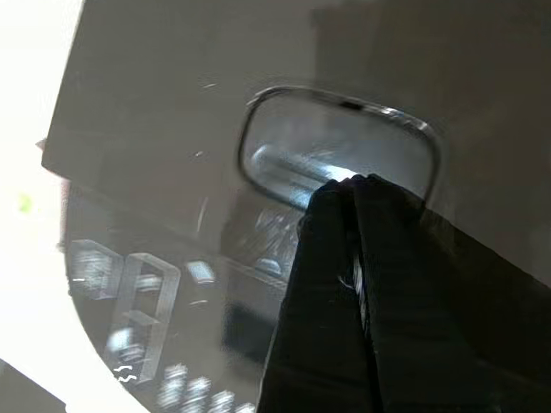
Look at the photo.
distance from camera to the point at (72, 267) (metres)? 0.191 m
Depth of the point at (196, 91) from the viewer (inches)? 6.5 in
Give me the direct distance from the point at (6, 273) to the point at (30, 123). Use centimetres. 15.3 cm
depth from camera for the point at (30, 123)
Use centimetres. 49.3 cm
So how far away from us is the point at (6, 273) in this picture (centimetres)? 48.1 cm
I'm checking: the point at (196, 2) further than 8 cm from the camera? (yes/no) Yes
